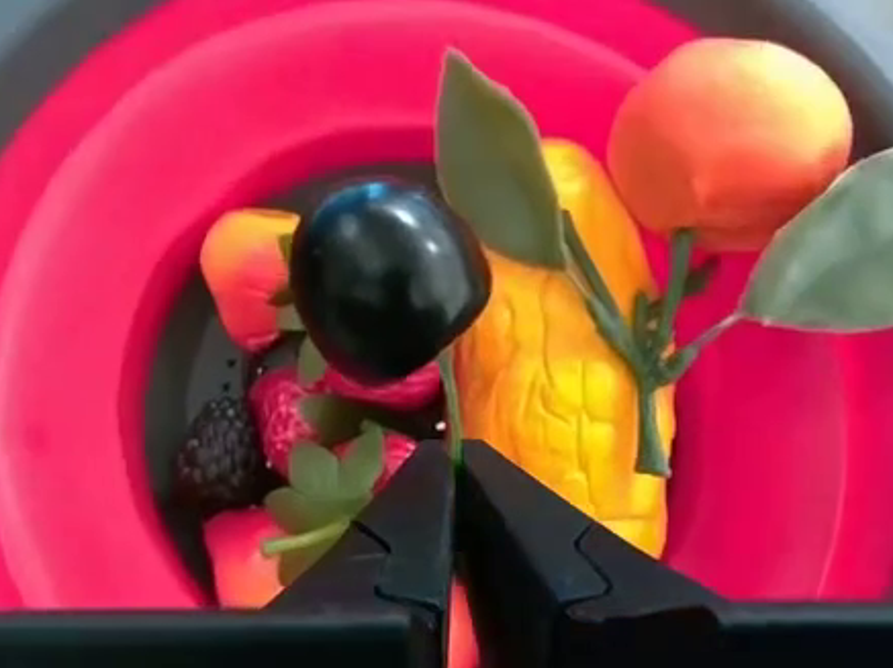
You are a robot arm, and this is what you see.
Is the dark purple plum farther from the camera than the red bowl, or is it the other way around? The red bowl
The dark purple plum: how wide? 1.0 in
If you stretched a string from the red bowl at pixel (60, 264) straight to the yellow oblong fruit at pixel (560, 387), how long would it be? 4.1 in
